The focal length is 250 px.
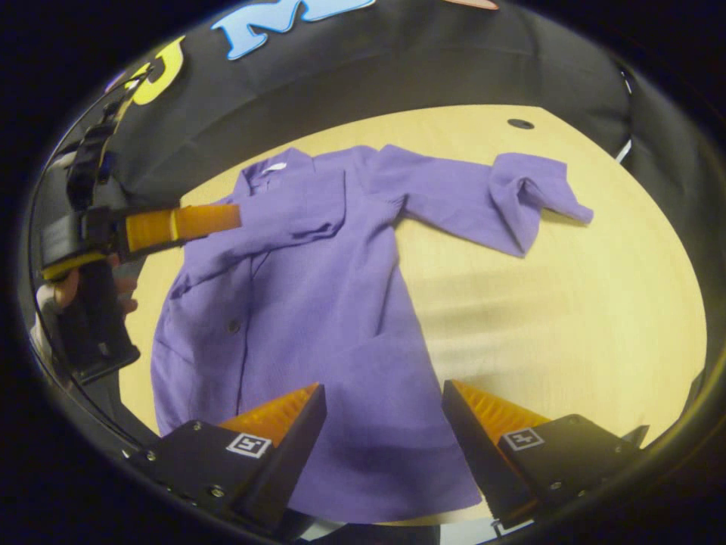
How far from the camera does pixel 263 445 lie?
0.203 ft

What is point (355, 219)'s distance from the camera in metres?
0.27

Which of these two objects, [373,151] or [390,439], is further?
[373,151]

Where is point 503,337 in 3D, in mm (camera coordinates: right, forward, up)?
(113, 166, -59)

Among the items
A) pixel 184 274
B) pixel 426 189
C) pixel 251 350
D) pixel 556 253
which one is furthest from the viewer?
pixel 184 274

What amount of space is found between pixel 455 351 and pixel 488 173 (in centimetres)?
24.6

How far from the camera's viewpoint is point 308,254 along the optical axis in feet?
0.90

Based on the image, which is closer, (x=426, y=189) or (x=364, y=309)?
(x=364, y=309)

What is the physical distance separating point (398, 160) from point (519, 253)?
0.723 feet

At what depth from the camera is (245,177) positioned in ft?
1.42

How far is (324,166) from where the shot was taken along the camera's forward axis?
38.0 centimetres

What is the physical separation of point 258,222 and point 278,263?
116mm

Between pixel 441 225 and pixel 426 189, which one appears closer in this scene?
pixel 441 225

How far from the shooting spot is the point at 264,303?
10.20 inches

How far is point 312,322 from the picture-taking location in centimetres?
22.5

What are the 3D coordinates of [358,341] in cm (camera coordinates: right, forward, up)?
(-0.4, 19.9, -6.7)

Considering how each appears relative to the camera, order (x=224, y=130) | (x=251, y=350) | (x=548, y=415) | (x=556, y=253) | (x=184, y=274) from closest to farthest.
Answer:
(x=548, y=415) < (x=556, y=253) < (x=251, y=350) < (x=184, y=274) < (x=224, y=130)

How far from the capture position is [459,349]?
17.5 centimetres

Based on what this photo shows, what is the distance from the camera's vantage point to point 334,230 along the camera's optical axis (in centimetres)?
27.5

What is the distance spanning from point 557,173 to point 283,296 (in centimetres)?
37.2

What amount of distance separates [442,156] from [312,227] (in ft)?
0.75

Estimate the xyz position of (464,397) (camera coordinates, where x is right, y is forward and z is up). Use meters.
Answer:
(0.056, 0.110, -0.079)

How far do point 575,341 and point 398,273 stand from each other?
181mm
